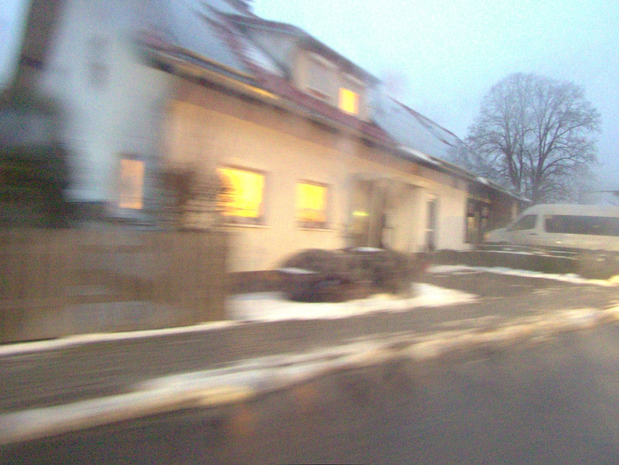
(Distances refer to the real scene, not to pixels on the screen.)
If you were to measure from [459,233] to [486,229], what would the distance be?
144 cm

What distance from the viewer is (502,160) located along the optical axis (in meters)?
42.2

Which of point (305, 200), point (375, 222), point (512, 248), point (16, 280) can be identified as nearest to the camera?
point (16, 280)

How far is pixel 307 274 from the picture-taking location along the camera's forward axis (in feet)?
22.1

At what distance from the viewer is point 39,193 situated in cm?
496

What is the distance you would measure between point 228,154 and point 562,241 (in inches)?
598

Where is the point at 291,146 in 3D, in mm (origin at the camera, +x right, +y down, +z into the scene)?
(-429, -1983, 9191)

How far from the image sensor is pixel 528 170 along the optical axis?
4293cm

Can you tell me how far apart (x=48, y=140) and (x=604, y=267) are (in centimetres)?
1348

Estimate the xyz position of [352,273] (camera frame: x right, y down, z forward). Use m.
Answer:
(0.81, 0.73, 7.08)

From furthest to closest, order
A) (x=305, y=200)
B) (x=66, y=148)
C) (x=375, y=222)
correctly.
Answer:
(x=375, y=222) → (x=305, y=200) → (x=66, y=148)

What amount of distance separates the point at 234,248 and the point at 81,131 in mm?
6849

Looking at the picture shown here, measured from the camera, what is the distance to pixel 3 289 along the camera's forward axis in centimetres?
426

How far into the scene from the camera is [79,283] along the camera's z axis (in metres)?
4.58

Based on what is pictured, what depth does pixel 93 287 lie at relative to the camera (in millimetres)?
4563

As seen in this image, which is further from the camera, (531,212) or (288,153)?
(531,212)

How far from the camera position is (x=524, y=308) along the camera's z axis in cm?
709

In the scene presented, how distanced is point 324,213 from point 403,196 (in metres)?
3.78

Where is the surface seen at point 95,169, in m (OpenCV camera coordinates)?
(-4.89, -1.37, 8.98)

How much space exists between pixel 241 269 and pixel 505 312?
17.3 feet

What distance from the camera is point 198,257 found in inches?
205

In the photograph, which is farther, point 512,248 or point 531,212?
point 531,212

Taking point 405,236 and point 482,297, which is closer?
point 482,297
